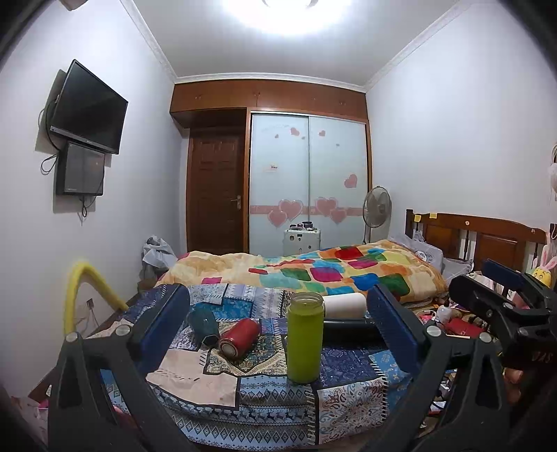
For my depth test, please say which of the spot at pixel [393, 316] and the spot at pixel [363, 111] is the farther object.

spot at pixel [363, 111]

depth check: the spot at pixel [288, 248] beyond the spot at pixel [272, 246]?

No.

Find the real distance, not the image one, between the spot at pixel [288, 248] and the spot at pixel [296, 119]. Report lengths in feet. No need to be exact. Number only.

5

